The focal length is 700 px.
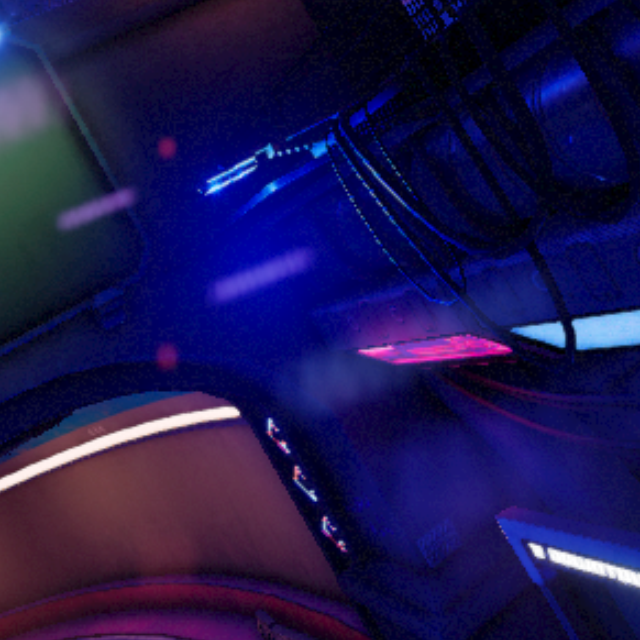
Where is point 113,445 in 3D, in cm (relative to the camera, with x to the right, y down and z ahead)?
(-972, 579, 3238)

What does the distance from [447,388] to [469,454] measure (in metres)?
1.84

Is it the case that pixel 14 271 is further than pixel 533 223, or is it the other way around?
pixel 14 271

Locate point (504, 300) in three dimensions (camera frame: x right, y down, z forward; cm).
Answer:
(237, -34, 1029)

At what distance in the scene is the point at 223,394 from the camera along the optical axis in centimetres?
1936

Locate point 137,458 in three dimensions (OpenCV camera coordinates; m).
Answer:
(-8.15, 6.03, 30.86)

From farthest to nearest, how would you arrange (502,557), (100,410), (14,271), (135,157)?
(100,410)
(502,557)
(135,157)
(14,271)

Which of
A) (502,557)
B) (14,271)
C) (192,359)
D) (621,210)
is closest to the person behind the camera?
(621,210)

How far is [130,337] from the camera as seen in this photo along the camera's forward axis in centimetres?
1385

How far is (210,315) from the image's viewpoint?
14.6 metres

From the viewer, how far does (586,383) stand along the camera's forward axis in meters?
15.5

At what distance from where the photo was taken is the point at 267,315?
15.1 metres

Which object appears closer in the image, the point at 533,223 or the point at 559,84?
the point at 533,223

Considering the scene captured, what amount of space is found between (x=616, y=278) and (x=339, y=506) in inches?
436

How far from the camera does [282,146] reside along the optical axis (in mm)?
7888

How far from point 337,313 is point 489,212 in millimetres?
4894

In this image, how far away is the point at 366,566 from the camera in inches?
717

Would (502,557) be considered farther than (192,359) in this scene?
Yes

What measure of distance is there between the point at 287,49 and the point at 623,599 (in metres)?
12.8

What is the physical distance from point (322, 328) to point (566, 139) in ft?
25.5

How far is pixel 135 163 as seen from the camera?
1426 cm

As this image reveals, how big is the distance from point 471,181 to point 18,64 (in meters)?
9.08

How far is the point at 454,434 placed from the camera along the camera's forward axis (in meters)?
16.7
